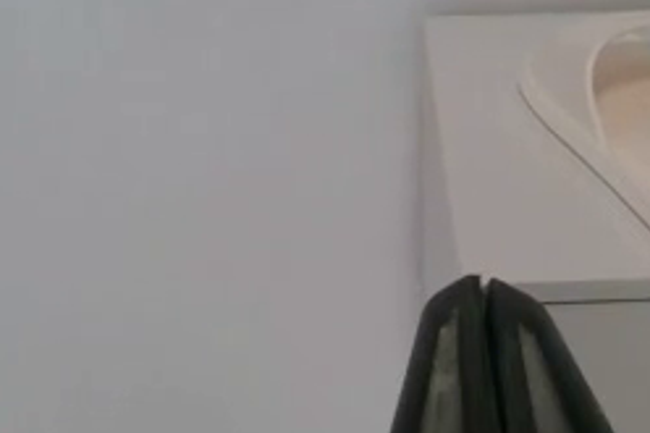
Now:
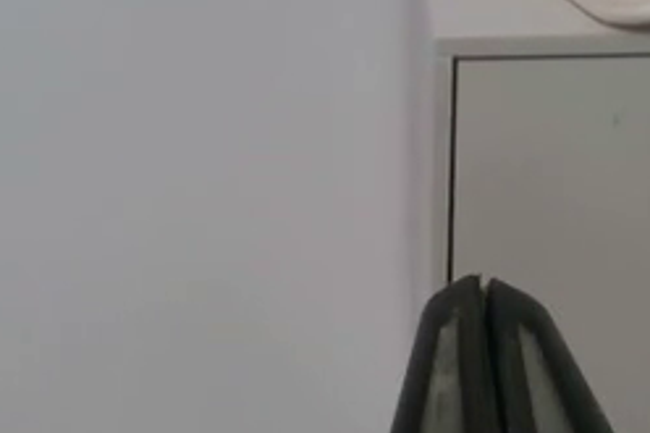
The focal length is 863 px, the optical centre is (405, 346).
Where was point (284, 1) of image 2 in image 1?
[274, 127]
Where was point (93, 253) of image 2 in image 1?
[57, 389]
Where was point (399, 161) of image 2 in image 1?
[407, 296]
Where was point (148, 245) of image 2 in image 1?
[119, 381]
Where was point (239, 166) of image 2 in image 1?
[223, 300]
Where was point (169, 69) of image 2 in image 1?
[140, 200]
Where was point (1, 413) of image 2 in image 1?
out of view
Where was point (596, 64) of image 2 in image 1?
out of view
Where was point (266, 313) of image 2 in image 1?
out of view
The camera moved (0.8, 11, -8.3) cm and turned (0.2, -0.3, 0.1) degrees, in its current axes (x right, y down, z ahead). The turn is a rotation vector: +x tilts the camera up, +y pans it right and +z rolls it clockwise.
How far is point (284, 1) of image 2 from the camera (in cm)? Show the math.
Same point in image 1: (274, 127)
Lens distortion: small
Corrected for the turn = (274, 127) rotated by (-0.2, 0.3, -0.1) degrees = (278, 131)
Disparity in y = 131 - 1 = 130 px
Pixels from centre = 131 - 346 = -215 px
Depth = (focal length × move down - pixels from centre × move ahead) / disparity = (863 × 11 - (-215) × (-8.3)) / 130 = (9493 - 1784.5) / 130 = 7708.5 / 130 = 59.3 cm
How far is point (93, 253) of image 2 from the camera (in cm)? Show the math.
Same point in image 1: (57, 389)
Lens distortion: small
Corrected for the turn = (57, 389) rotated by (-0.2, 0.3, -0.1) degrees = (62, 393)
Disparity in y = 393 - 253 = 140 px
Pixels from centre = 393 - 346 = 47 px
Depth = (focal length × move down - pixels from centre × move ahead) / disparity = (863 × 11 - 47 × (-8.3)) / 140 = (9493 - (-390.1)) / 140 = 9883.1 / 140 = 70.6 cm
